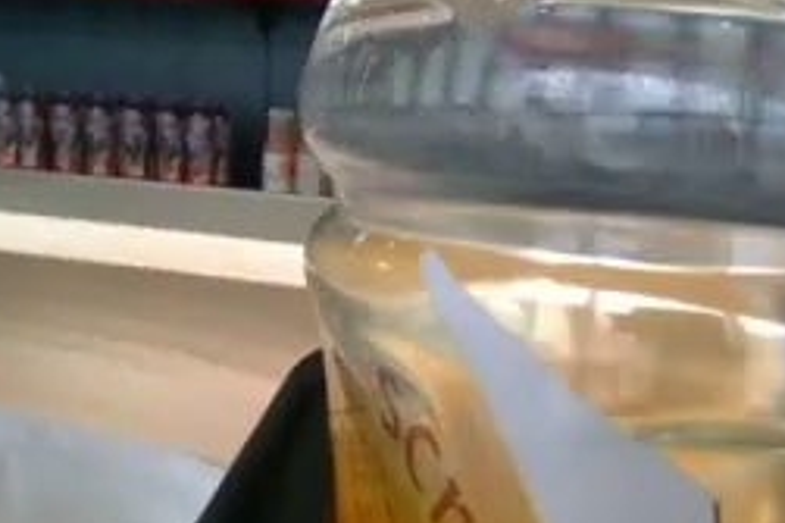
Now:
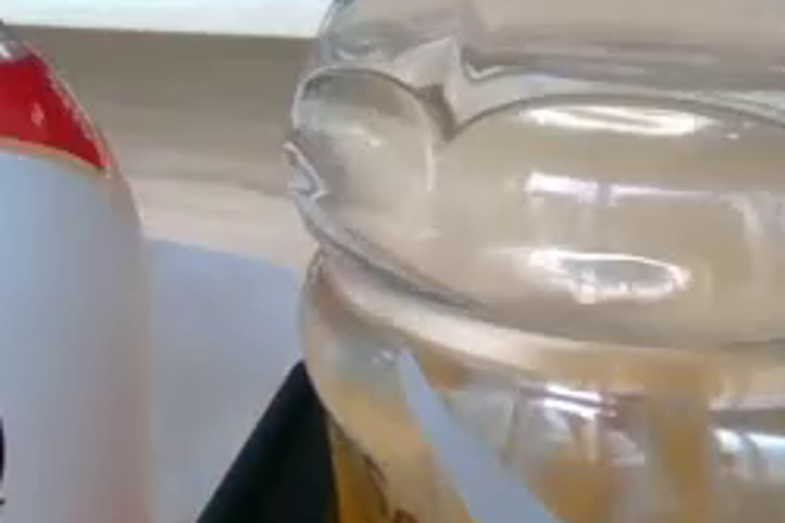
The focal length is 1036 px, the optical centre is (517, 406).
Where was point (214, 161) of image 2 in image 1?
[177, 342]
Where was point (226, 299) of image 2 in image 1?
[95, 463]
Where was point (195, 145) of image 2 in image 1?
[164, 330]
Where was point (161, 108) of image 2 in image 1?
[141, 301]
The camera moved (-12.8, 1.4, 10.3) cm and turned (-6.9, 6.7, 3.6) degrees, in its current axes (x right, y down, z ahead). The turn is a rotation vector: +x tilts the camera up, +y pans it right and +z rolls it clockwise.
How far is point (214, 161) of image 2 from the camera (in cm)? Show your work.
In image 1: (177, 342)
Lens distortion: small
With the camera's turn undone = (177, 342) rotated by (6.9, -6.7, -3.6) degrees = (23, 236)
Parallax in x = 23 - 214 = -191 px
Pixels from centre = 23 - 517 = -494 px
Depth = (focal length · move right - pixels from centre · move ahead) / parallax = (1036 · (-12.8) - (-494) · 10.3) / (-191) = (-13260.8 - (-5088.2)) / (-191) = -8172.6 / (-191) = 42.8 cm
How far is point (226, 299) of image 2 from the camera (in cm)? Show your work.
In image 1: (95, 463)
Lens distortion: small
With the camera's turn undone = (95, 463) rotated by (6.9, -6.7, -3.6) degrees = (-53, 370)
Parallax in x = -53 - 226 = -279 px
Pixels from centre = -53 - 517 = -570 px
Depth = (focal length · move right - pixels from centre · move ahead) / parallax = (1036 · (-12.8) - (-570) · 10.3) / (-279) = (-13260.8 - (-5871)) / (-279) = -7389.8 / (-279) = 26.5 cm
